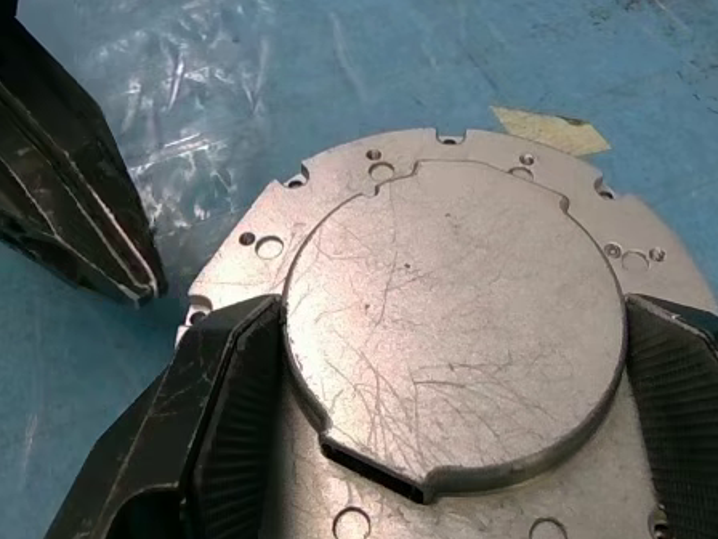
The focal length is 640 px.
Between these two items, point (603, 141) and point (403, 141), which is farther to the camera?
point (603, 141)

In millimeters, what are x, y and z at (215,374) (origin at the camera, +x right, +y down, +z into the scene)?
(-17, 12, 75)

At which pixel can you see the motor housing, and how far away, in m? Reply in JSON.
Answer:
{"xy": [353, 504], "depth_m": 0.086}

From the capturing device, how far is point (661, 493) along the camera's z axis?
0.086m

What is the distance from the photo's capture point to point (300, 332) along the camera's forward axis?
9.6 centimetres

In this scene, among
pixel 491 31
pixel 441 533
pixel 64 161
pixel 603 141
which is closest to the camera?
pixel 441 533

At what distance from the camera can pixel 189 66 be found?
21.2 cm

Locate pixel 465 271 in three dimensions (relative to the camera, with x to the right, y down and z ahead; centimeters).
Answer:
(1.7, 0.0, 10.0)

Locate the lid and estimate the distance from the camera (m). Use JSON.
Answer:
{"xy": [449, 342], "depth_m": 0.093}

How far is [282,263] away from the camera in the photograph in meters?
0.110

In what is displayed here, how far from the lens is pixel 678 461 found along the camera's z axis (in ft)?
0.265

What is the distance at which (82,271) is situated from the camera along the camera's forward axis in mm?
119

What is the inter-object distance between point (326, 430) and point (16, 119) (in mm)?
90

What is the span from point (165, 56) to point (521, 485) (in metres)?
0.188

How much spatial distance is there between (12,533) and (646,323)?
12.8 cm

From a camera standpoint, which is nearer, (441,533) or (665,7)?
(441,533)

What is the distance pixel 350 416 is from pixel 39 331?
0.106m

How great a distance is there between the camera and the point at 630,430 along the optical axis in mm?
91

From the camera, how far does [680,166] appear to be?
173 millimetres
